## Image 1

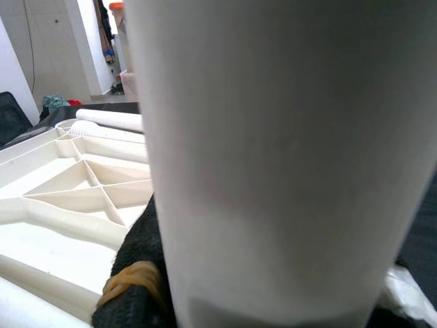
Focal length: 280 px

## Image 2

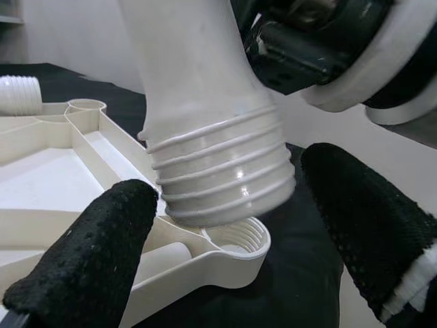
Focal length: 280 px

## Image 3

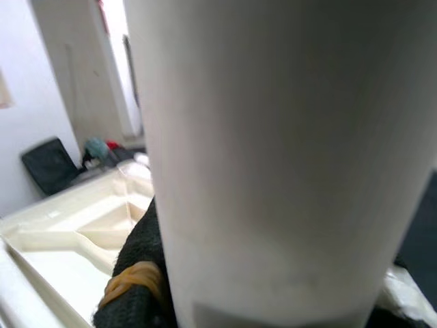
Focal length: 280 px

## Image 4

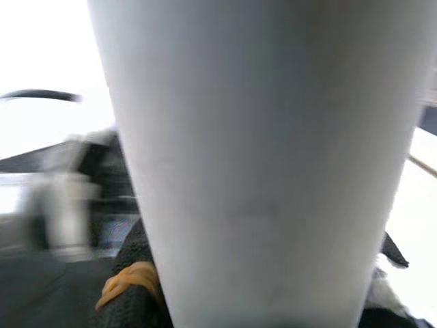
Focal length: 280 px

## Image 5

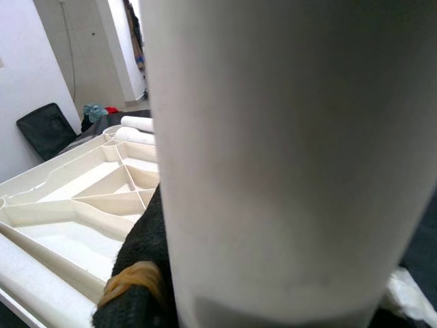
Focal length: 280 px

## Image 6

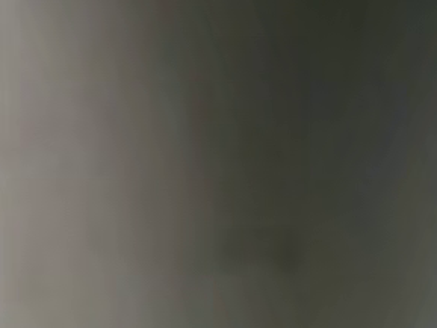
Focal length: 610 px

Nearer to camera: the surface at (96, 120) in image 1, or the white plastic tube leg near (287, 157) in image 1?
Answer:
The white plastic tube leg near (287, 157) in image 1
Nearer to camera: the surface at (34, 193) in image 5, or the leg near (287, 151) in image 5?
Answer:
The leg near (287, 151) in image 5
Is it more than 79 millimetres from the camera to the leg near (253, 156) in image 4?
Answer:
Nope
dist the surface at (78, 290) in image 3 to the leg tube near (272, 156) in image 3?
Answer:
About 370 millimetres
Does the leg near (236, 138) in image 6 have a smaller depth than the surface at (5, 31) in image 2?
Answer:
Yep
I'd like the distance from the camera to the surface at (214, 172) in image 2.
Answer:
About 84 millimetres
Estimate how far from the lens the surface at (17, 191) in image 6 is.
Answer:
About 58 millimetres
